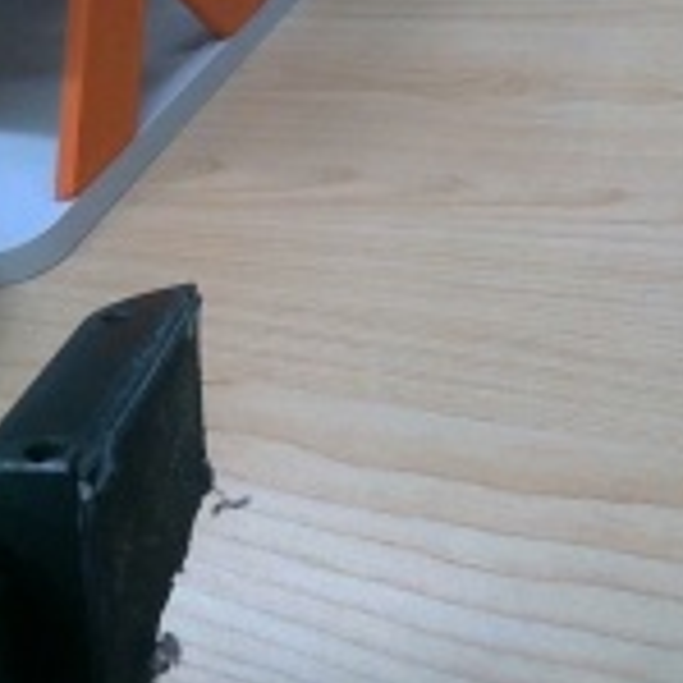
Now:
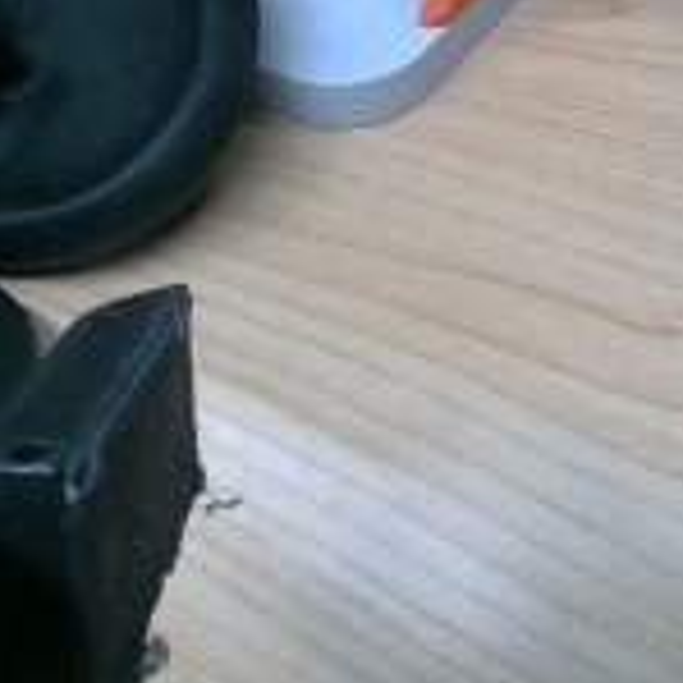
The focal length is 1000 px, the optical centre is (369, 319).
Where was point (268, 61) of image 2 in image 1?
out of view
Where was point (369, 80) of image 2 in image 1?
[19, 245]
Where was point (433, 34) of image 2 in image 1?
[66, 205]
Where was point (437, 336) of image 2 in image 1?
hidden
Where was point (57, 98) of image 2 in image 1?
out of view
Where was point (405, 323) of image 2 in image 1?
hidden
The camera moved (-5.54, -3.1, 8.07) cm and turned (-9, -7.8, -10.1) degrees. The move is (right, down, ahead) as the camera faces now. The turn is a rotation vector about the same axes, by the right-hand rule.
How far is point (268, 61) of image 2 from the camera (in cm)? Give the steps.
Same point in image 1: out of view, so can't triangulate
Depth ≈ 23.2 cm
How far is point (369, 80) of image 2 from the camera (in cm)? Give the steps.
Same point in image 1: (19, 245)
Lens distortion: small
Without the rotation = (19, 245) rotated by (9, 7.8, 10.1) degrees = (189, 42)
Disparity in x = 189 - 369 = -180 px
Pixels from centre = 189 - 369 = -180 px
Depth = (focal length × move right - pixels from centre × move ahead) / disparity = (1000 × (-5.54) - (-180) × 8.07) / (-180) = (-5540 - (-1452.6)) / (-180) = -4087.4 / (-180) = 22.7 cm
